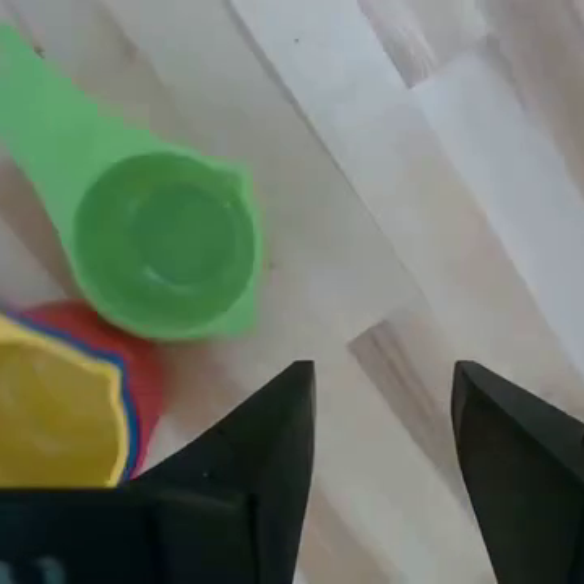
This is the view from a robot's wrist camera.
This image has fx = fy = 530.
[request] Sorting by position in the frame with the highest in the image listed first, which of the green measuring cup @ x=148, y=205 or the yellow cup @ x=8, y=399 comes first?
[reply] The green measuring cup
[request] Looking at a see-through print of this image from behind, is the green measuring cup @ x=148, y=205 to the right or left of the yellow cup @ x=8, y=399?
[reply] Left
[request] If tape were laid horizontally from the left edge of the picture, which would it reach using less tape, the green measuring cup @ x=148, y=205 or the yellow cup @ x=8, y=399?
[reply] The yellow cup
